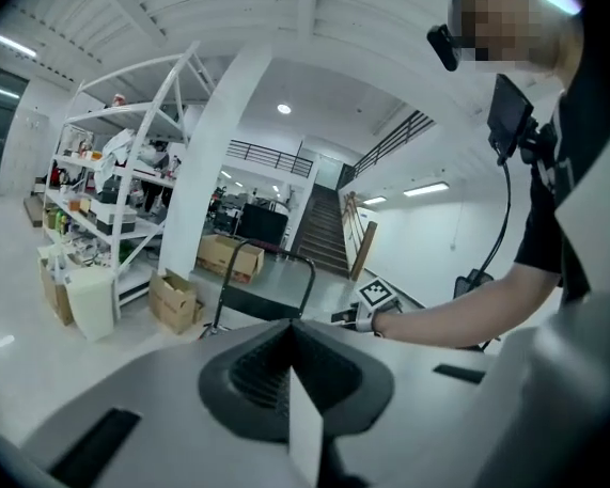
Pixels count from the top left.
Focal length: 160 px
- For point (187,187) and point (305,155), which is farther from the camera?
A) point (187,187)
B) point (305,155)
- B
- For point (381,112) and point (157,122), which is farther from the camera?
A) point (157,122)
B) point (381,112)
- B
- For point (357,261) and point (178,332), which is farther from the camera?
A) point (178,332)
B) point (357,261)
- B
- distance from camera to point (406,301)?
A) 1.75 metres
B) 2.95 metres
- B
